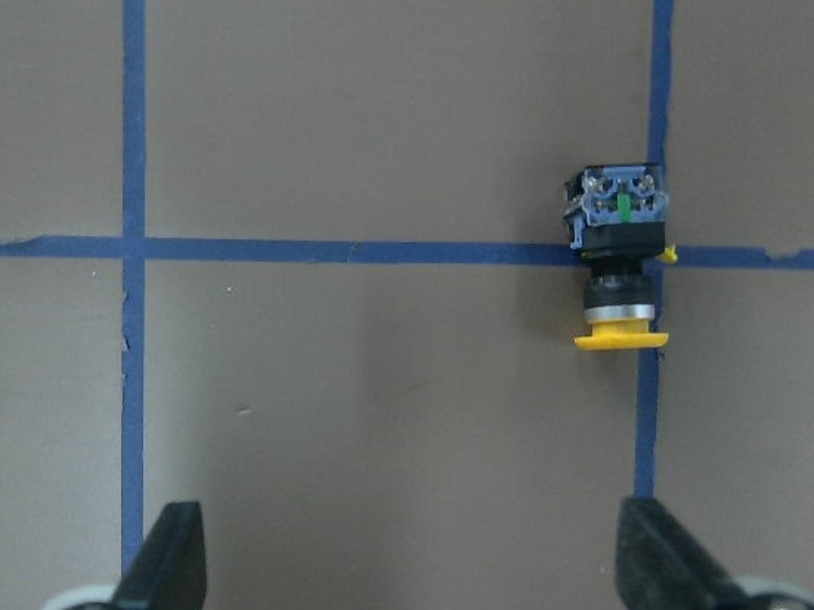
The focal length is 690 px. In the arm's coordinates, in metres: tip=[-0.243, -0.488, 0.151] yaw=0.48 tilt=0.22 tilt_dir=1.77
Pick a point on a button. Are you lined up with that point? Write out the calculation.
Button: pixel (622, 268)
Spot straight below the gripper: (373, 443)
Offset right in the picture ~ 0.101 m
Offset up in the picture ~ 0.073 m
Picture right, in the arm's axes = (cos(yaw), sin(yaw)) = (cos(0.48), sin(0.48)) = (0.887, 0.462)
Picture up, in the arm's axes = (-sin(yaw), cos(yaw)) = (-0.462, 0.887)
Move = offset right * picture right + offset up * picture up = 0.101 * (0.887, 0.462) + 0.073 * (-0.462, 0.887) = (0.056, 0.111) m
New position = tip + move = (-0.243, -0.488) + (0.056, 0.111) = (-0.187, -0.377) m
Length of the move = sqrt(0.056**2 + 0.111**2) = 0.124 m
Lined up (within 0.02 m)? 0.124 >= 0.02, so no
